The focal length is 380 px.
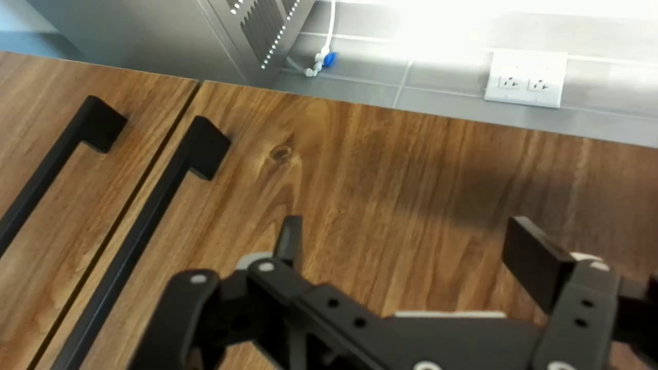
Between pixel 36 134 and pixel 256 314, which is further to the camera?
pixel 36 134

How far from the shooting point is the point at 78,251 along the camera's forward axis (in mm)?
270

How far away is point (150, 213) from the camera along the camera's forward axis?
0.750 feet

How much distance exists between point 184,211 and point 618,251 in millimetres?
260

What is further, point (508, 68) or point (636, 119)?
point (508, 68)

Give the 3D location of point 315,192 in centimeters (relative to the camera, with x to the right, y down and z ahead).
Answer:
(-1.1, 0.4, 24.7)

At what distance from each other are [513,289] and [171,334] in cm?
17.3

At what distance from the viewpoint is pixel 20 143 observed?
33.8 centimetres

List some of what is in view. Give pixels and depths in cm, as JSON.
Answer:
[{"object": "brown wooden cabinet door", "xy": [359, 169], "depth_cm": 24.7}, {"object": "similar handle", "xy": [46, 174], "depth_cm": 26.5}, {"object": "long black handle", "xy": [146, 232], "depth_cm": 22.7}]

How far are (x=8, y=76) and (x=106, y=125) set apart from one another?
19.0cm

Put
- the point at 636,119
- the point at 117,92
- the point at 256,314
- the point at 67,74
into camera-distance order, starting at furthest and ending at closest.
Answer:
the point at 636,119 > the point at 67,74 > the point at 117,92 > the point at 256,314

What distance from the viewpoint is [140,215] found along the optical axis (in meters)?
0.230

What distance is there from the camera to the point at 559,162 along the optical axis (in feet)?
0.723

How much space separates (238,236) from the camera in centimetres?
24.6

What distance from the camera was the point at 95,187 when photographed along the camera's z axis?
0.293 metres

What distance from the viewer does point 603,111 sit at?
59.4 cm

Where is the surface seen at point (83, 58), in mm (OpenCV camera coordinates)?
(-532, -273, 809)

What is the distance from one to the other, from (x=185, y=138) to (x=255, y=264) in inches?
6.44
